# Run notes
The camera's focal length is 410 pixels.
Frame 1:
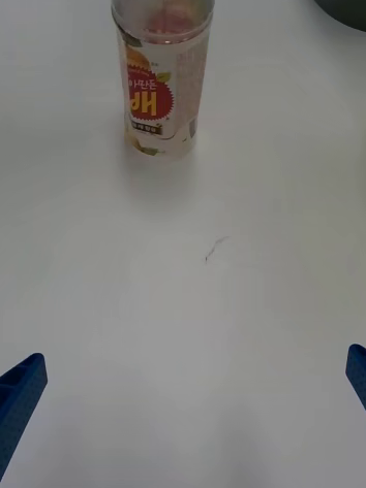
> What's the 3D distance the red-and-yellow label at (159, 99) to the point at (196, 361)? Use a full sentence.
The direct distance between the red-and-yellow label at (159, 99) and the point at (196, 361) works out to 20.4cm.
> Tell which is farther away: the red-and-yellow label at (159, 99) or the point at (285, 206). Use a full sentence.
Of the red-and-yellow label at (159, 99) and the point at (285, 206), the one with the larger depth is the point at (285, 206).
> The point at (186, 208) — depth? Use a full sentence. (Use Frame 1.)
From where the picture was taken, the point at (186, 208) is about 36.8cm away.
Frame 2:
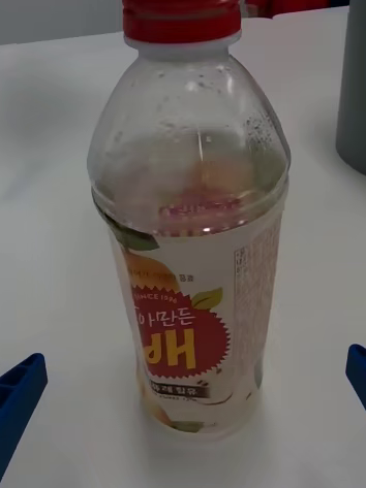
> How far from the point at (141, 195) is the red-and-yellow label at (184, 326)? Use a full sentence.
From the red-and-yellow label at (184, 326) to the point at (141, 195) it is 5.7cm.
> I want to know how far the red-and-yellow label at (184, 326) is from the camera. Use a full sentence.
From the look of it, the red-and-yellow label at (184, 326) is 15.0cm from the camera.
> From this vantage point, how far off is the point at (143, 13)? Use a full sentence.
The camera sees the point at (143, 13) at a depth of 9.9cm.
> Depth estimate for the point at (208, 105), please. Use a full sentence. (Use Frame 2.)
From the lens, the point at (208, 105) is about 11.0cm away.
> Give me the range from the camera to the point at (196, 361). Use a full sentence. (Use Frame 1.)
The range from the camera to the point at (196, 361) is 31.8cm.
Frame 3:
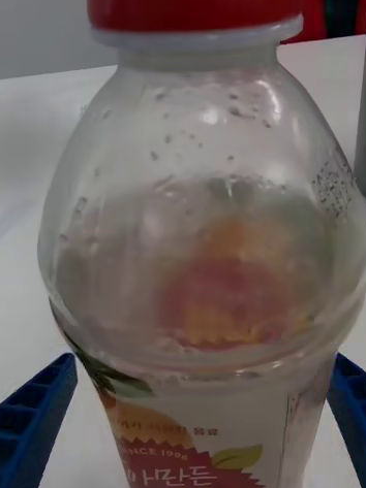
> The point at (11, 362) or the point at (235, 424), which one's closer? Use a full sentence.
Comparing how far the point at (235, 424) and the point at (11, 362) are from the camera, the nearer is the point at (235, 424).
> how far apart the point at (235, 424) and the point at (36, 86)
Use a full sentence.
Between the point at (235, 424) and the point at (36, 86), the distance is 74.6cm.
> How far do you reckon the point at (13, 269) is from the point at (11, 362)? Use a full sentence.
The straight-line distance between the point at (13, 269) and the point at (11, 362) is 9.0cm.
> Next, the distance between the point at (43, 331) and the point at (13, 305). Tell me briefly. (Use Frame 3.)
Straight-line distance, the point at (43, 331) to the point at (13, 305): 3.5cm.
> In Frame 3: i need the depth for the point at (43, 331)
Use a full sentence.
The distance from the camera to the point at (43, 331) comes out to 25.6cm.
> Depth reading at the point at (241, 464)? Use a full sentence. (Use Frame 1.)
The photo places the point at (241, 464) at a depth of 29.3cm.
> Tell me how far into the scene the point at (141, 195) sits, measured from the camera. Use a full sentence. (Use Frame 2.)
The photo places the point at (141, 195) at a depth of 11.6cm.
